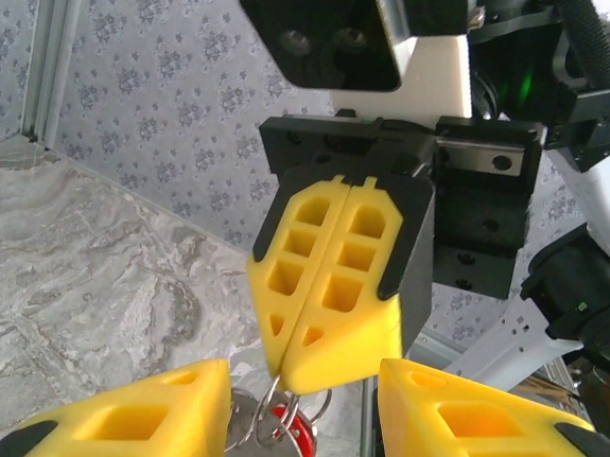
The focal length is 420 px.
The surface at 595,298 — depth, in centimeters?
37.3
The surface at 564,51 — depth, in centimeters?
19.3
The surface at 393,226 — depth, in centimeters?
12.4
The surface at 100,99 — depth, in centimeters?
73.3
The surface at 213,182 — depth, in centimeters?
79.2
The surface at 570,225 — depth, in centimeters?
73.1
